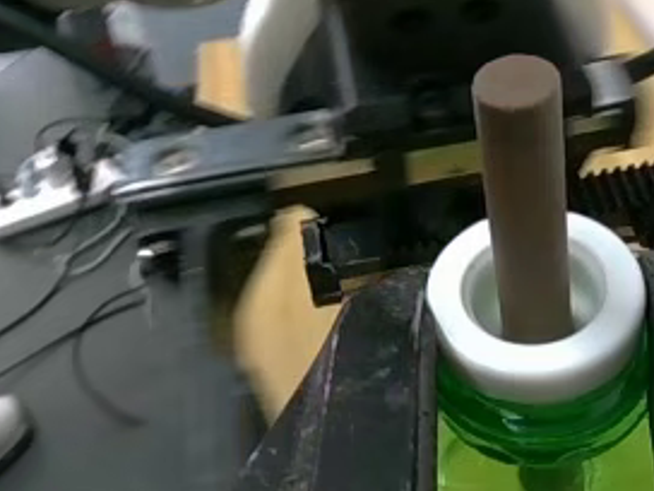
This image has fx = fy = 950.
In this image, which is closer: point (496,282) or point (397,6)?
point (496,282)

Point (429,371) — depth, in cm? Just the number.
8

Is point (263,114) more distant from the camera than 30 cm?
Nope.

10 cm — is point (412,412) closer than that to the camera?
Yep.

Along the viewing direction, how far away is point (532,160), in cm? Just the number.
8

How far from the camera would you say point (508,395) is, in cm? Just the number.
9

